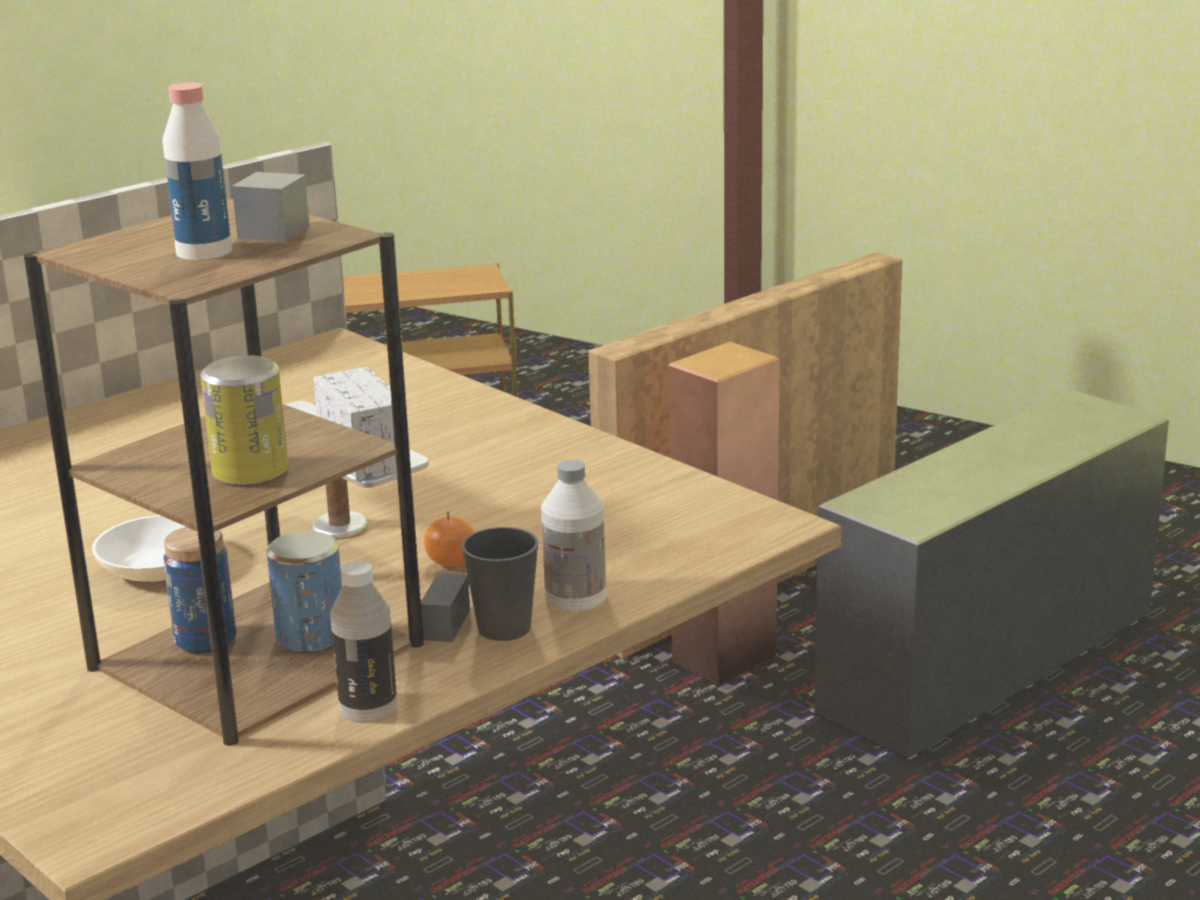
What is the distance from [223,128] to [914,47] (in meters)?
2.350

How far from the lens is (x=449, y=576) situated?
6.750ft

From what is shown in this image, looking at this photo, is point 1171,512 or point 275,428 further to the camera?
point 1171,512

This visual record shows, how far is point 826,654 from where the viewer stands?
343.4cm

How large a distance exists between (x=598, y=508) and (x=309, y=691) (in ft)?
1.195

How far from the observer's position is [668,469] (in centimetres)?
240.9

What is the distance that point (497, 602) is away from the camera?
1987 mm

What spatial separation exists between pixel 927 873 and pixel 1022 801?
27.4 centimetres

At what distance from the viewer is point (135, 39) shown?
5962mm

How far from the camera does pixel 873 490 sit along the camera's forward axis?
3.384 meters

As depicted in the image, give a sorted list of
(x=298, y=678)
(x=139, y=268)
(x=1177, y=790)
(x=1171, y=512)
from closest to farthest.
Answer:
1. (x=139, y=268)
2. (x=298, y=678)
3. (x=1177, y=790)
4. (x=1171, y=512)

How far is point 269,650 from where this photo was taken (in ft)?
6.541

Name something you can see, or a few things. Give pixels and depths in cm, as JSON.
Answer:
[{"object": "jar", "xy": [192, 590], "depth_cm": 195.6}, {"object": "bottle", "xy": [573, 541], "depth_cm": 203.5}]

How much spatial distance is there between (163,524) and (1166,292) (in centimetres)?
282.9

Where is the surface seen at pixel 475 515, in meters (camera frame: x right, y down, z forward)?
(-0.150, 0.079, 2.299)

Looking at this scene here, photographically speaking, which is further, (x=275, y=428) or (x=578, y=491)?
(x=578, y=491)

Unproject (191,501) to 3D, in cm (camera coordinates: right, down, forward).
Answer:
(-38.8, 4.9, 181.1)

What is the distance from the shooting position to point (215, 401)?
5.926 ft
